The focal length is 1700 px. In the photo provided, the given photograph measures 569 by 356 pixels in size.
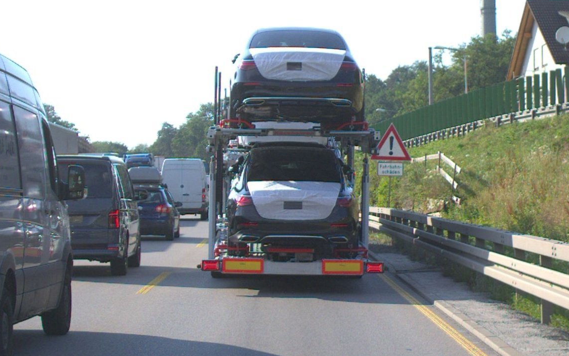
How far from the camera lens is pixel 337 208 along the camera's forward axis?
75.2ft

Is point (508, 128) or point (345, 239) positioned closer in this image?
point (345, 239)

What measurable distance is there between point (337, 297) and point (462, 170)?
3157 centimetres

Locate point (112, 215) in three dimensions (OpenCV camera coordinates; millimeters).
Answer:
(-2732, 587, 27043)

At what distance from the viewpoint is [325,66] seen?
23.0m

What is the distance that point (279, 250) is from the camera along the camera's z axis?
24.3 m

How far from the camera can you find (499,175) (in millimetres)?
49837

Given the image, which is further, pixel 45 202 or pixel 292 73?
pixel 292 73

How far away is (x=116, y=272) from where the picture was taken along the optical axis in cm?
2697

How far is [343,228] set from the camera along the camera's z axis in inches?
887

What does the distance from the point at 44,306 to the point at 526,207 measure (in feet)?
85.1

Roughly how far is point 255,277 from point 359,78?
3.01 m

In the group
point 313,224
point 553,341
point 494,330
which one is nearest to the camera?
point 553,341

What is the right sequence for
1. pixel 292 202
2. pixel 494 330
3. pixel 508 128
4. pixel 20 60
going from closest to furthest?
pixel 20 60
pixel 494 330
pixel 292 202
pixel 508 128

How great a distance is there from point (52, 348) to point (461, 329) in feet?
15.2

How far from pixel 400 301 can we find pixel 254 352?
7.32m

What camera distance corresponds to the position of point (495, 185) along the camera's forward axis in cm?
4902

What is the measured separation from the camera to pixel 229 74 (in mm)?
27574

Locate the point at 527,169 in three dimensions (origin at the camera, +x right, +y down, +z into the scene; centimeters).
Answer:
(703, -23, 4928)

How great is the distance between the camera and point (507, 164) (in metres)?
51.6

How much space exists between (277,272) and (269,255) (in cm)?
146

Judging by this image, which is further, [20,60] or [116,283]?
[116,283]

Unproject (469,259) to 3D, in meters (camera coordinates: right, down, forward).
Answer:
(2.68, 1.17, 24.63)
